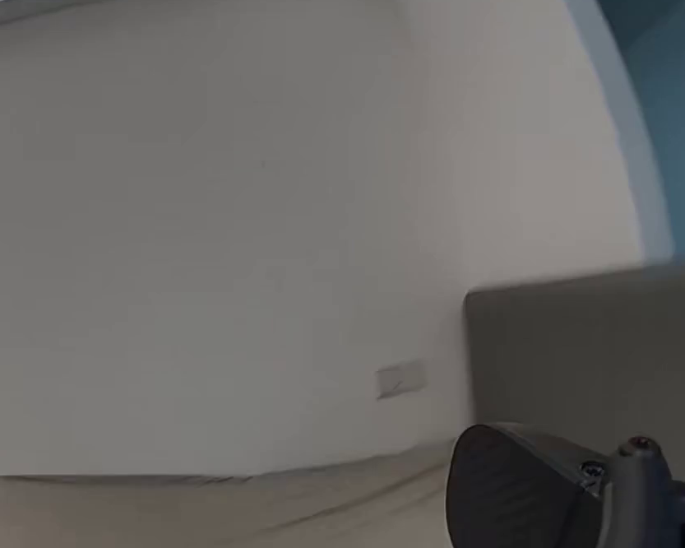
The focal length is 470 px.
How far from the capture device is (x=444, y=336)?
1.67 m

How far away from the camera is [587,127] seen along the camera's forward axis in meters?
0.96

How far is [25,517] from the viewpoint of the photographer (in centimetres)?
106.3

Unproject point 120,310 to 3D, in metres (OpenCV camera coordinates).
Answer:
(-0.718, 0.134, 1.417)

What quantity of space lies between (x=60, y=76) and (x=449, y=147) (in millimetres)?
1485

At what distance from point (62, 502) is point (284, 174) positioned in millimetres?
1341

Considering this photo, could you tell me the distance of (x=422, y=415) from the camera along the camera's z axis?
5.322ft

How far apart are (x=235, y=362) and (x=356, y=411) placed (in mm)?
442

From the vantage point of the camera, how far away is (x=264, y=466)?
1479mm

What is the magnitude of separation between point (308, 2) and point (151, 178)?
0.98 metres

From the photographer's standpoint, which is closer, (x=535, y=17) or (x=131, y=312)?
(x=535, y=17)

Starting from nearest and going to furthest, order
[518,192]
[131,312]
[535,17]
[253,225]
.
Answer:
[535,17] → [518,192] → [131,312] → [253,225]

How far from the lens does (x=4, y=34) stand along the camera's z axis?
139.6 centimetres

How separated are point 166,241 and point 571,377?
1.26m

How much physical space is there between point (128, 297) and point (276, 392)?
58.4cm

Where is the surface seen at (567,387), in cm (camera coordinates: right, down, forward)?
(54.3, 26.6, 104.0)

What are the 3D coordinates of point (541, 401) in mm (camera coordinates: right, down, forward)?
(524, 325, 1145)

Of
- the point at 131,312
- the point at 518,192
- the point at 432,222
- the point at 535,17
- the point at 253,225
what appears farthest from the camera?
the point at 432,222

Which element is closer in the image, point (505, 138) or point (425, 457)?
point (505, 138)

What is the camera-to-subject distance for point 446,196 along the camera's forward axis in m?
1.73

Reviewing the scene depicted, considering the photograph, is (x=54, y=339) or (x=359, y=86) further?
(x=359, y=86)

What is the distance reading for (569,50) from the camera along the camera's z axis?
3.092ft

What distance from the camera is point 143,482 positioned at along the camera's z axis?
4.516 feet
